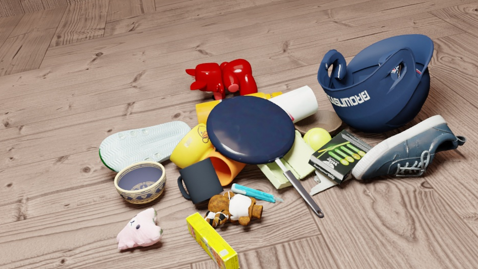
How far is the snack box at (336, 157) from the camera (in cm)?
100.9
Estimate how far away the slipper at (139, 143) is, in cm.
114.1
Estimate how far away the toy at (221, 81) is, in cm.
137.2
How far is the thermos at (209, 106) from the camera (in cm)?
125.0
